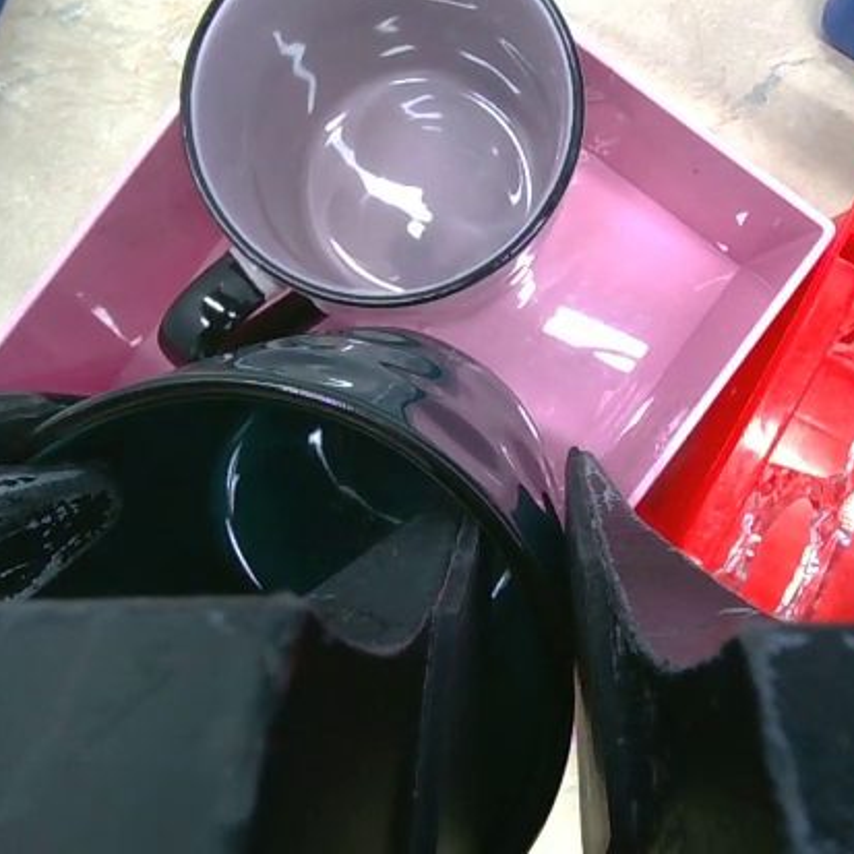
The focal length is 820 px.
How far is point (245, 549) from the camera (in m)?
0.162
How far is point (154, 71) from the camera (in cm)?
26.7
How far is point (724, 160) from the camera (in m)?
0.204
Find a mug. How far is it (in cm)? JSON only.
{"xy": [385, 98], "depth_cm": 25.1}
